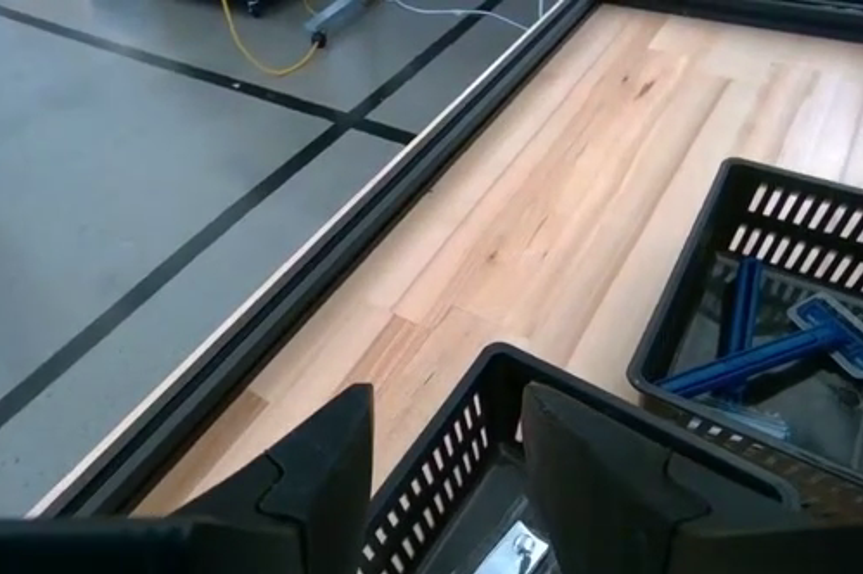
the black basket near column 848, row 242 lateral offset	Right 20.8 centimetres
